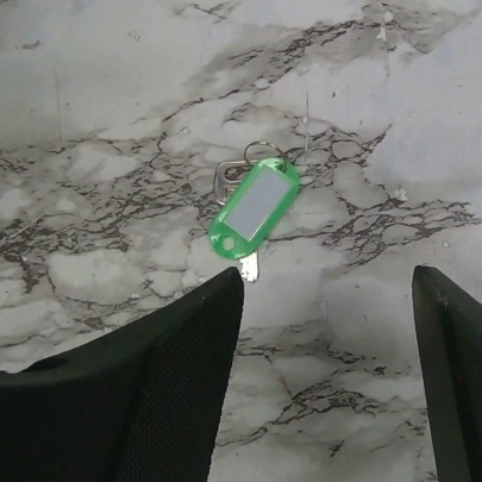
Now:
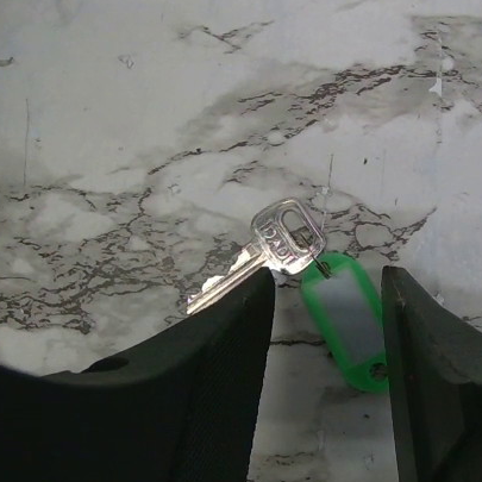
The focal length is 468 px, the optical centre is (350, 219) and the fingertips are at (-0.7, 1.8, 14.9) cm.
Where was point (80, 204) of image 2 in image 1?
[109, 150]
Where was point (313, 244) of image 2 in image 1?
[300, 161]
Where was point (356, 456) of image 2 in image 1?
[352, 318]
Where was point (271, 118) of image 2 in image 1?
[257, 69]
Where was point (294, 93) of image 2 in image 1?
[272, 48]
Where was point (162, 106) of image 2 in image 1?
[167, 68]
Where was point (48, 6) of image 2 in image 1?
out of view
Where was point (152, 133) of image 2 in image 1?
[162, 90]
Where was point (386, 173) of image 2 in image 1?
[350, 102]
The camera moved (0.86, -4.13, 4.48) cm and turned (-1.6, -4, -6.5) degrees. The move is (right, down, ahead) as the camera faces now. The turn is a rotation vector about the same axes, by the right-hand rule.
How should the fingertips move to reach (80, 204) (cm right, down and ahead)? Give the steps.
In image 1: (109, 150)
Lens distortion: small
With the camera's turn undone = (109, 150) rotated by (1.6, 4, 6.5) degrees = (157, 115)
Disparity in y = 115 − 204 = -89 px
Pixels from centre = 115 − 219 = -104 px
Depth = (focal length × move down − pixels from centre × move ahead) / disparity = (468 × (-4.13) − (-104) × 4.48) / (-89) = (-1932.84 − (-465.92)) / (-89) = -1466.92 / (-89) = 16.5 cm
Right of the camera = (x − centre x) × depth / focal length = (80 − 350) × 16.5 / 468 = -9.5 cm
Down from the camera = (y − centre y) × depth / focal length = (204 − 219) × 16.5 / 468 = -0.5 cm
From the fingertips = (right, down, depth) − fingertips = (-9.5, -0.5, 16.5) − (-0.7, 1.8, 14.9) = (-8.8, -2.3, 1.6) cm
Is that point where the fingertips would close? no
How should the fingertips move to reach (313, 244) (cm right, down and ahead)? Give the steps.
In image 1: (300, 161)
Lens distortion: small
With the camera's turn undone = (300, 161) rotated by (1.6, 4, 6.5) degrees = (340, 145)
Disparity in y = 145 − 244 = -99 px
Pixels from centre = 145 − 219 = -74 px
Depth = (focal length × move down − pixels from centre × move ahead) / disparity = (468 × (-4.13) − (-74) × 4.48) / (-99) = (-1932.84 − (-331.52)) / (-99) = -1601.32 / (-99) = 16.2 cm
Right of the camera = (x − centre x) × depth / focal length = (313 − 350) × 16.2 / 468 = -1.3 cm
Down from the camera = (y − centre y) × depth / focal length = (244 − 219) × 16.2 / 468 = 0.9 cm
From the fingertips = (right, down, depth) − fingertips = (-1.3, 0.9, 16.2) − (-0.7, 1.8, 14.9) = (-0.6, -0.9, 1.3) cm
Is that point where the fingertips would close? no
